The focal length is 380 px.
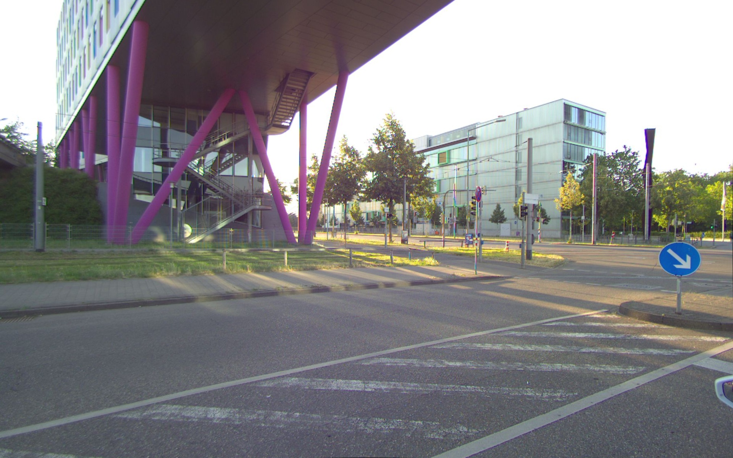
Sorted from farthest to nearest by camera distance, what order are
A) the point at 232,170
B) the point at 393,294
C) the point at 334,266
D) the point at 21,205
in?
the point at 232,170 → the point at 21,205 → the point at 334,266 → the point at 393,294

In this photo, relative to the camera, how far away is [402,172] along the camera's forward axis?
1600 inches

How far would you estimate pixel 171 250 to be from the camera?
21.0 m

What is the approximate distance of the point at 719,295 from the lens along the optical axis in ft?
27.8

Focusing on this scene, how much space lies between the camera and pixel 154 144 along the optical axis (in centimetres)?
2967

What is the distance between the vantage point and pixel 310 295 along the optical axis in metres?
9.07

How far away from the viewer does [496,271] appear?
49.8 feet

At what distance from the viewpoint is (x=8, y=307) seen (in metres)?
6.79

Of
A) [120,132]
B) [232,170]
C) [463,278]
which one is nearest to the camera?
[463,278]

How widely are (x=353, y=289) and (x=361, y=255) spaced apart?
9986 millimetres

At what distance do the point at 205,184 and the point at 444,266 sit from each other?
24.8 metres

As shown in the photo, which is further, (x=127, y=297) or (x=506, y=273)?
(x=506, y=273)

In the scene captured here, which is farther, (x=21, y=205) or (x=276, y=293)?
(x=21, y=205)

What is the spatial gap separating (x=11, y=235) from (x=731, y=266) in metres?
40.5

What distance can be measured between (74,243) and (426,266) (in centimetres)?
2059

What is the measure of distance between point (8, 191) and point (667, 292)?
39386 mm

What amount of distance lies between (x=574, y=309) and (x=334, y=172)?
42.7 m

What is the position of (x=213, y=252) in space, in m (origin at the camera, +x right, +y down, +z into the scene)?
(-8.49, 1.11, 20.54)

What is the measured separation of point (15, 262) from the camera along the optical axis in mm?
14344

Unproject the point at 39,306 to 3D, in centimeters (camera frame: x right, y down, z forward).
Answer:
(-615, 134, 700)

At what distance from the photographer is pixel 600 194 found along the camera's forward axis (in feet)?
195

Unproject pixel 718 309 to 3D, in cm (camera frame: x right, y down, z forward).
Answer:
(640, 137, 689)

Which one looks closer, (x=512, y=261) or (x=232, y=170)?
(x=512, y=261)
